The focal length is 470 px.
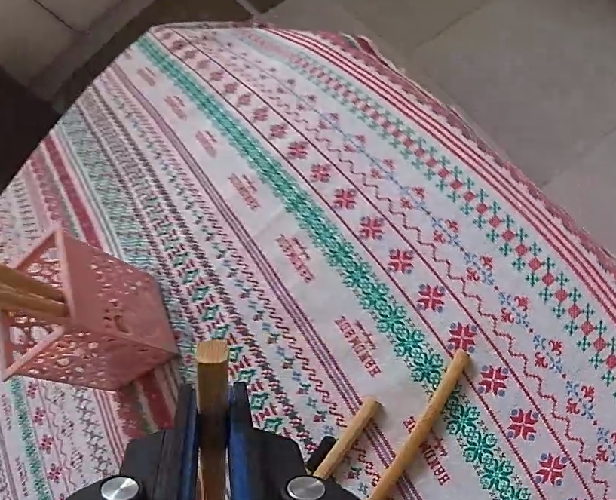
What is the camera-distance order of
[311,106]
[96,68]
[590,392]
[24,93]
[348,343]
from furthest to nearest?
[96,68]
[24,93]
[311,106]
[348,343]
[590,392]

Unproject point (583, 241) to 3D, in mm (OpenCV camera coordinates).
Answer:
(157, -8, 228)

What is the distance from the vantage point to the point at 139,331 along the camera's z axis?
275 millimetres

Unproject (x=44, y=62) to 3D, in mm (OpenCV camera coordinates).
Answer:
(-655, -508, 999)

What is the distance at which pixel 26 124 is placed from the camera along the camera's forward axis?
34.32 inches

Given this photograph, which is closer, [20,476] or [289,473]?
[289,473]

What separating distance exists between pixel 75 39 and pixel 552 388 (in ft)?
4.025

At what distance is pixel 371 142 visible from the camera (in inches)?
11.94

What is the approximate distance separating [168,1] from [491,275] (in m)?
1.089

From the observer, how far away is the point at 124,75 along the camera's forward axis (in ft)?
1.500

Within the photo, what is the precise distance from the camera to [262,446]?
0.295ft

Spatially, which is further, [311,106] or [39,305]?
[311,106]

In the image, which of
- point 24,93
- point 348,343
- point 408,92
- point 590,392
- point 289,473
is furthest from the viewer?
point 24,93

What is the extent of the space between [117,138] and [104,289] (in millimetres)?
217

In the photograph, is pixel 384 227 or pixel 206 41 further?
pixel 206 41

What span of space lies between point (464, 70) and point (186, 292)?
1.684ft

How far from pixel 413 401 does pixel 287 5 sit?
80.8 centimetres

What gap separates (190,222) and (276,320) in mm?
112

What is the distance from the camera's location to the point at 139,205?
0.377m

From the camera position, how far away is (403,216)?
0.275 m

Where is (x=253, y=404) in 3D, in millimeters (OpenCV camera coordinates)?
(-31, 92, 266)

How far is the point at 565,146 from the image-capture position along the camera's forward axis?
0.508 m

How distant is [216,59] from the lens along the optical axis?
0.418 metres
